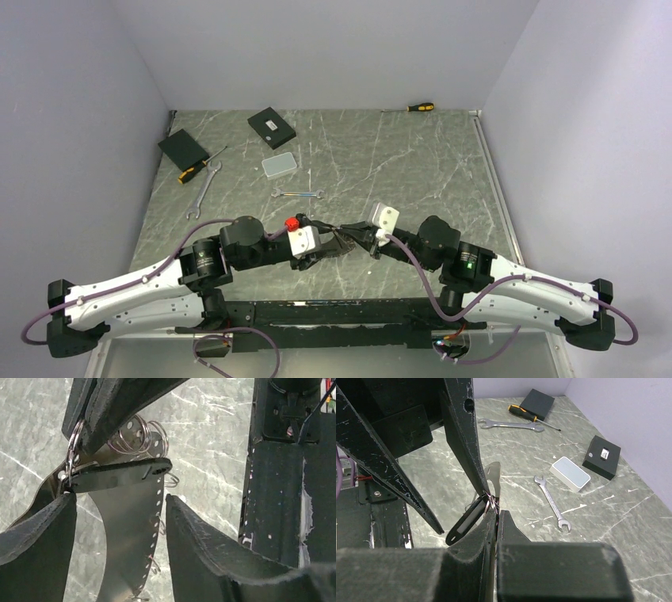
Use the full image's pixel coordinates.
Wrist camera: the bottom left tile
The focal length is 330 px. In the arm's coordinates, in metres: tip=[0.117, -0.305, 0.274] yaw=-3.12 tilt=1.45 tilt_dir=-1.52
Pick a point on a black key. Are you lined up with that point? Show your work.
Black key: pixel (119, 473)
Going straight down, the gripper lands at: (173, 597)
Error right in the image: about -0.001 m
Error up in the image: about 0.013 m
Image right, in the arm's axes = (cos(yaw), sin(yaw)) = (cos(-3.12), sin(-3.12)) = (-1.000, -0.022)
Image up, in the arm's axes = (-sin(yaw), cos(yaw)) = (0.022, -1.000)
Move = error right * image right + error up * image up = -0.001 * (-1.000, -0.022) + 0.013 * (0.022, -1.000) = (0.001, -0.013) m
New position = tip + move = (0.117, -0.305) + (0.001, -0.013) = (0.118, -0.318) m
Distance to move = sqrt(0.001^2 + (-0.013)^2) = 0.013 m
Lined up (within 0.02 m)? 0.013 < 0.02, so yes
